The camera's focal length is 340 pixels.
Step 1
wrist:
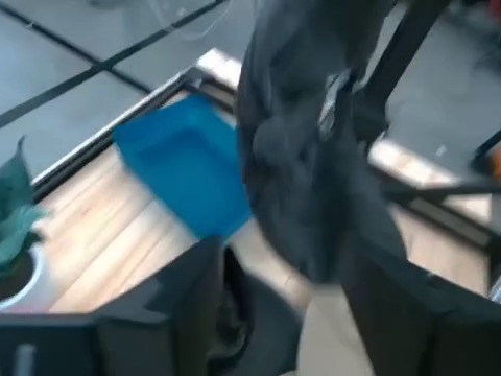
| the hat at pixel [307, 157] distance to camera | 145 mm |
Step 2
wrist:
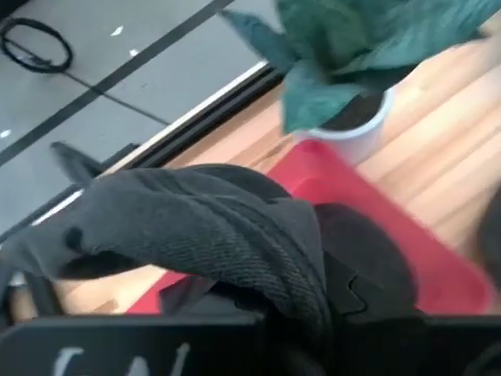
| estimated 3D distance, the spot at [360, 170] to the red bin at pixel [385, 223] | 81 mm |
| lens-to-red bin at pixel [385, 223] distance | 281 mm |
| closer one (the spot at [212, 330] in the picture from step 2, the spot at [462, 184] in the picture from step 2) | The spot at [212, 330] in the picture from step 2 |
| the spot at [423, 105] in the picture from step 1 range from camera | 2694 mm |
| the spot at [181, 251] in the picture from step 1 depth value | 526 mm |
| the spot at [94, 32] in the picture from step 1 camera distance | 2237 mm |
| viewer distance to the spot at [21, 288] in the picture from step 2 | 374 mm |
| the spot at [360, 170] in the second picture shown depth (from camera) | 347 mm |
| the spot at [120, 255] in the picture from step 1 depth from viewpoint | 499 mm |
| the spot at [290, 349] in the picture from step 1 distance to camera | 458 mm |
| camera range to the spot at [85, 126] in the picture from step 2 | 1493 mm |
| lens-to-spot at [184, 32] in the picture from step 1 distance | 2494 mm |
